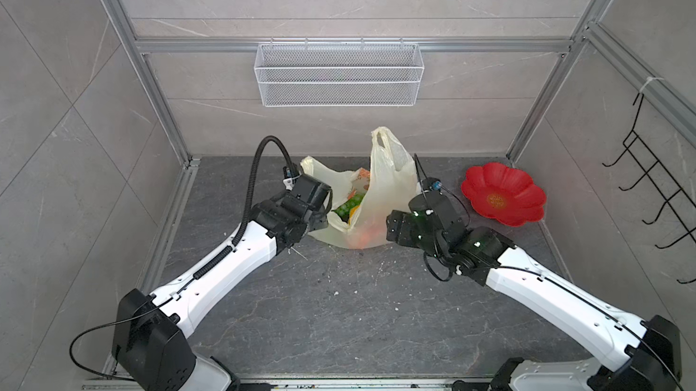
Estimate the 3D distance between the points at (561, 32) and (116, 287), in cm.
135.8
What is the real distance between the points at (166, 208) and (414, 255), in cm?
81.6
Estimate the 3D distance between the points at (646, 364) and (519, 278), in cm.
15.1
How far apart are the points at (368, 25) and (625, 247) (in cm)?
82.7
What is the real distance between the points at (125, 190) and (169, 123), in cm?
28.9
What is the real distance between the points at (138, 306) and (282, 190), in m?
0.724
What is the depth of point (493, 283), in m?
0.522
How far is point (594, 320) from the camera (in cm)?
43.5
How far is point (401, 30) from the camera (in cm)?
91.7
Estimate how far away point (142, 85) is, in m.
1.000
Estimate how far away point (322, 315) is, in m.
0.872
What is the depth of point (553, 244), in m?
1.068
